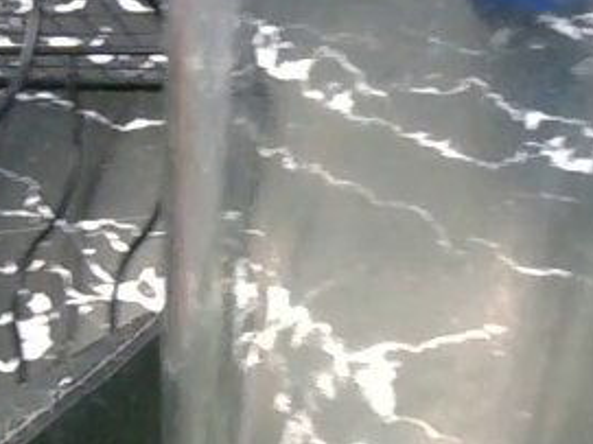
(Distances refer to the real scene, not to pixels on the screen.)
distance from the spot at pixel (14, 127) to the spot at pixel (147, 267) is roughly 89mm
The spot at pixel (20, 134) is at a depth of 397mm.
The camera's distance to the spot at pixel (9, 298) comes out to 370mm.
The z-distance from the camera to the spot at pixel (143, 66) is 393mm.
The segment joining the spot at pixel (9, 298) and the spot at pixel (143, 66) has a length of 104mm.
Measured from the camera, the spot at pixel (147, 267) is 360mm away.
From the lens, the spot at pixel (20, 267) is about 374mm away.
